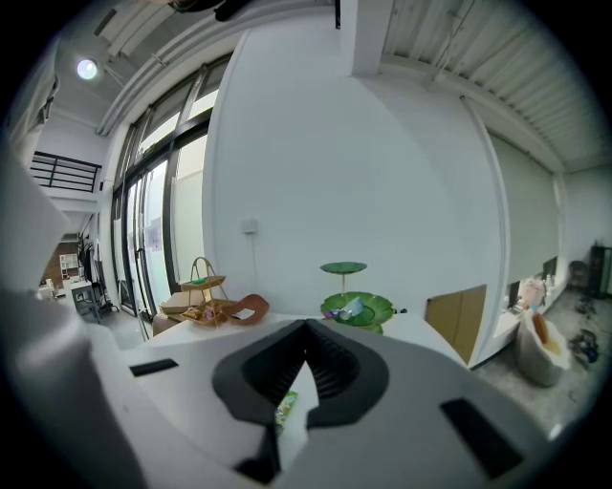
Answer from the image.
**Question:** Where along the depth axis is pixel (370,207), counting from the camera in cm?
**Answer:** 74.8

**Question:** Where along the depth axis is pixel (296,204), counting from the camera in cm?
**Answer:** 79.5

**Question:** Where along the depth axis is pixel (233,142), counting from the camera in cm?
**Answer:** 82.6

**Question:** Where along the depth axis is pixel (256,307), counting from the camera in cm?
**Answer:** 71.5

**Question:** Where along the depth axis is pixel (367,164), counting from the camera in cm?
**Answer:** 73.4

